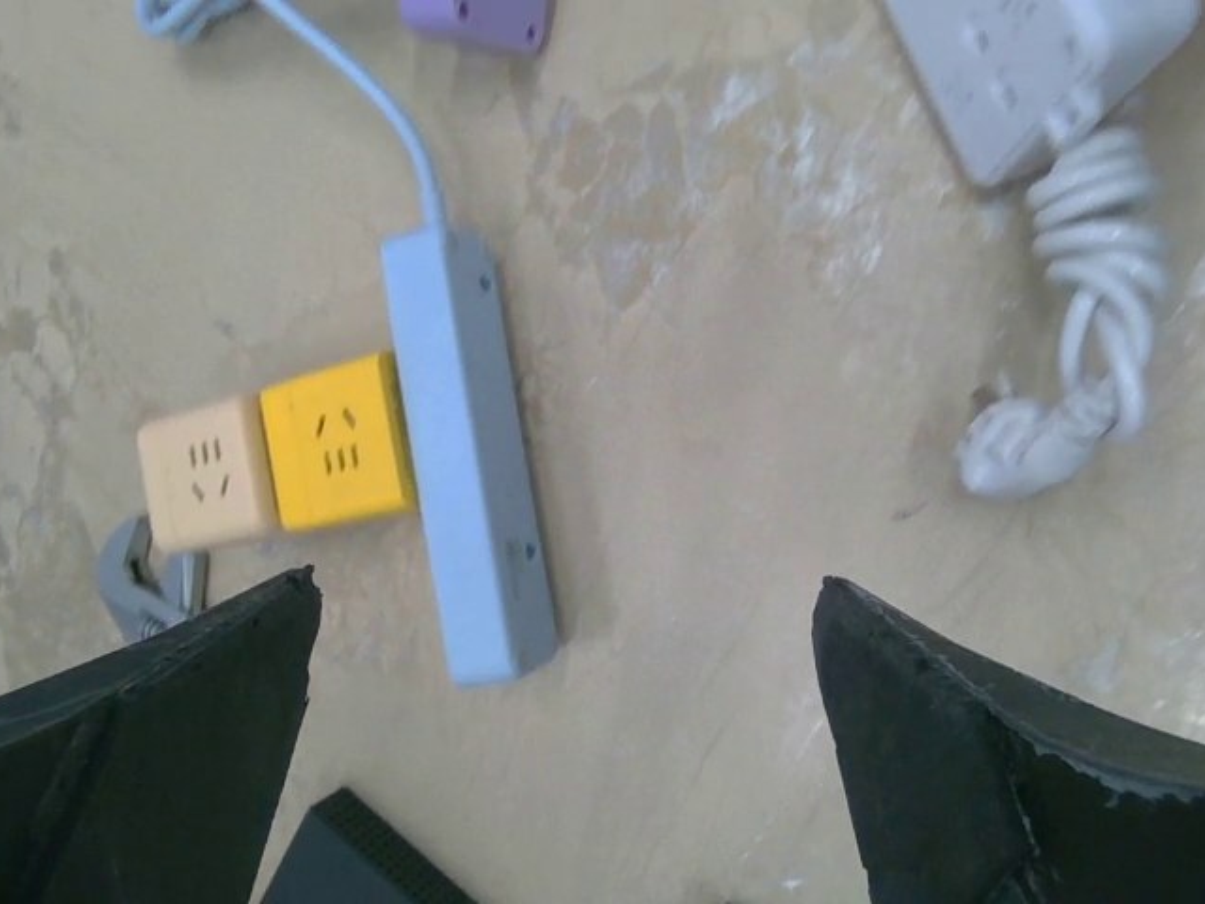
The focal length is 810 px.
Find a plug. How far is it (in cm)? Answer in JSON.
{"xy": [449, 338], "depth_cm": 29.4}
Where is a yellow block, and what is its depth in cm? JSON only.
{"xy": [334, 413], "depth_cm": 30.2}
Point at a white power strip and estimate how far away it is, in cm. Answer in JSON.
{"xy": [1032, 64], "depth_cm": 21.5}
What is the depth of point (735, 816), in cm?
31.1
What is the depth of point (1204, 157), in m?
0.252
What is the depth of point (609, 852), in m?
0.331
